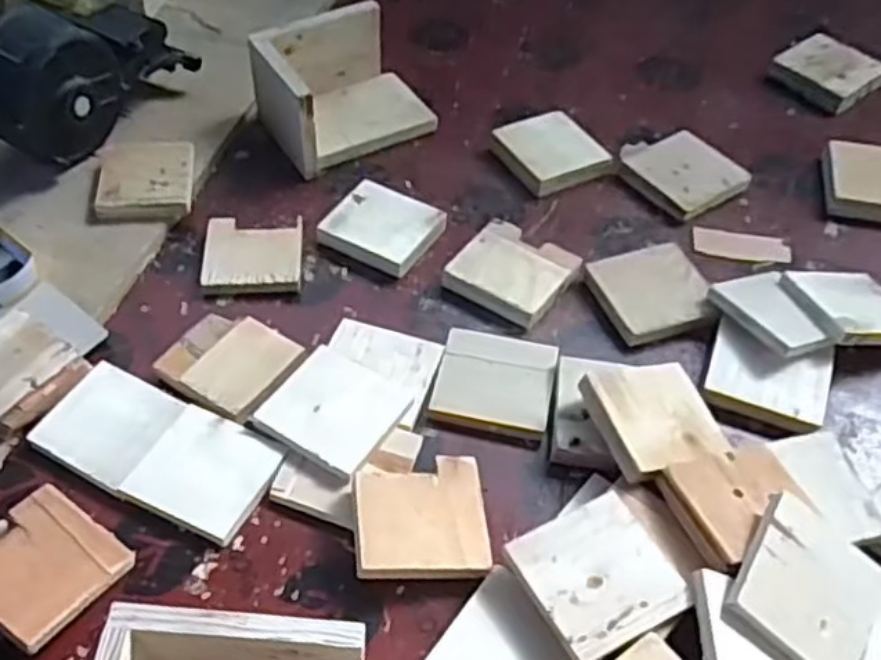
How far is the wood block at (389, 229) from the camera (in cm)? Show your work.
Edge pixels: (334, 206), (427, 251)
Physical span ≈ 9.4 cm
Span in pixels = √((427 - 334)² + (251 - 206)²) = 103 px
Focal length ≈ 850 px
Distance = focal length × physical span / span in pixels = 850 × 9.4 / 103 = 77.6 cm
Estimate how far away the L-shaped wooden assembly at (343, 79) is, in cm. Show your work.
Edge pixels: (265, 127), (399, 76)
Physical span ≈ 14.3 cm
Span in pixels = √((399 - 265)² + (127 - 76)²) = 143 px
Distance = focal length × physical span / span in pixels = 850 × 14.3 / 143 = 85.0 cm
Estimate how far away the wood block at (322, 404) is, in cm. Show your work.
Edge pixels: (283, 381), (381, 443)
Physical span ≈ 8.8 cm
Span in pixels = √((381 - 283)² + (443 - 381)²) = 116 px
Distance = focal length × physical span / span in pixels = 850 × 8.8 / 116 = 64.5 cm
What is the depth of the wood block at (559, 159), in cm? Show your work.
Edge pixels: (492, 132), (612, 165)
Physical span ≈ 12.3 cm
Span in pixels = √((612 - 492)² + (165 - 132)²) = 124 px
Distance = focal length × physical span / span in pixels = 850 × 12.3 / 124 = 84.3 cm
